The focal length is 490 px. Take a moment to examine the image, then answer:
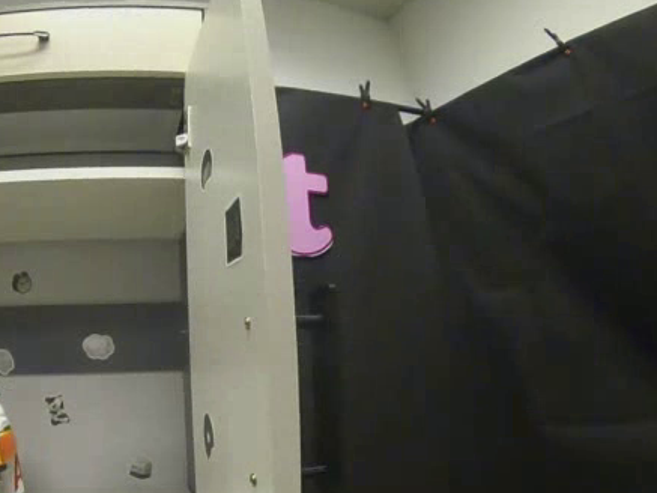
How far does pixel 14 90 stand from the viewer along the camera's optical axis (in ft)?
1.568

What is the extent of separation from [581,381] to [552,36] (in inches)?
33.59

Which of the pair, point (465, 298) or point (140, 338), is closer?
point (140, 338)

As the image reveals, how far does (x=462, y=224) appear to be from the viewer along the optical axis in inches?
47.86

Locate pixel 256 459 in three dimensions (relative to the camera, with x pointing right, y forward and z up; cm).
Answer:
(-3.4, 22.5, -12.5)

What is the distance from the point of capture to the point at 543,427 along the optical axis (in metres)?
0.929

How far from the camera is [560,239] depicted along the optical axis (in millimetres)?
965

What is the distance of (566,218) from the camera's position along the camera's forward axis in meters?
0.950

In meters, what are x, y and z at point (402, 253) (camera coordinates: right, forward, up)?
(0.189, 1.225, -0.015)

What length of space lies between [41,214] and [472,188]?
99.3 cm

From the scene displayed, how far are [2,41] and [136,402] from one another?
661mm

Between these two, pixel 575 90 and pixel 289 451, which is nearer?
pixel 289 451

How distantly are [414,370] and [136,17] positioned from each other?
102.7 centimetres

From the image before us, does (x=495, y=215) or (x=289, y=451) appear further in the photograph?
(x=495, y=215)

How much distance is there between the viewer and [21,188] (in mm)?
447

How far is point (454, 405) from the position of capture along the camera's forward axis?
3.775 ft

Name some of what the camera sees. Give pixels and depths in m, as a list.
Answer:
- handle (8, 39): 0.462 m

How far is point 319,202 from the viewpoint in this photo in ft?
3.935
